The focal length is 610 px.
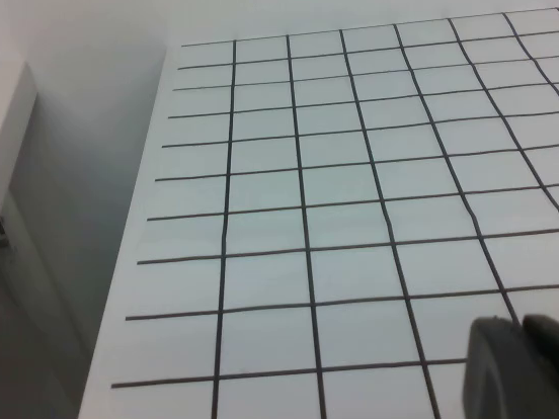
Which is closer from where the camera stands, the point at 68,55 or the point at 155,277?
the point at 155,277

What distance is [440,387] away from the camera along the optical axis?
0.24 metres

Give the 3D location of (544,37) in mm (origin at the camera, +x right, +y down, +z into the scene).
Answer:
(184, -119, 429)

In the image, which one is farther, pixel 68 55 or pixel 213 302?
pixel 68 55

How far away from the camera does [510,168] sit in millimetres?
334

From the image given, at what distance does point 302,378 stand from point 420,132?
0.589 feet

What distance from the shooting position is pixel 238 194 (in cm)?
33.3

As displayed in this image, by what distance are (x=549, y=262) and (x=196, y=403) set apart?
0.17 meters

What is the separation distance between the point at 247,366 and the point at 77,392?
1.314 feet

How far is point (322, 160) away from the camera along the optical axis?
0.35 metres

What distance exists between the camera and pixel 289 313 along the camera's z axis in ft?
0.89

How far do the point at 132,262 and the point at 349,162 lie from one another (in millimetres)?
133

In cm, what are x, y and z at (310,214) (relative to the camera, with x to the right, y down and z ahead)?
(1.6, 0.2, 31.8)

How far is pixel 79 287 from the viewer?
1.931 feet

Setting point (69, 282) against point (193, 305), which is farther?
point (69, 282)

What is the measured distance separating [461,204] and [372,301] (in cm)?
7.9

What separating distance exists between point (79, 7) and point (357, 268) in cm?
27.7

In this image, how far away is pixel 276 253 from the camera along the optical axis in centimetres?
29.9

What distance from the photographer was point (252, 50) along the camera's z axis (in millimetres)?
442

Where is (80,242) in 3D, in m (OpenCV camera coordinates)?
(-0.180, 0.030, 0.553)

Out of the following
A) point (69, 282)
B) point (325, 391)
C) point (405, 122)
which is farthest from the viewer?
point (69, 282)

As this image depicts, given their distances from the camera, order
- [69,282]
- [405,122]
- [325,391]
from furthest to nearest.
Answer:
1. [69,282]
2. [405,122]
3. [325,391]

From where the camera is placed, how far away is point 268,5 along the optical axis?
1.425ft
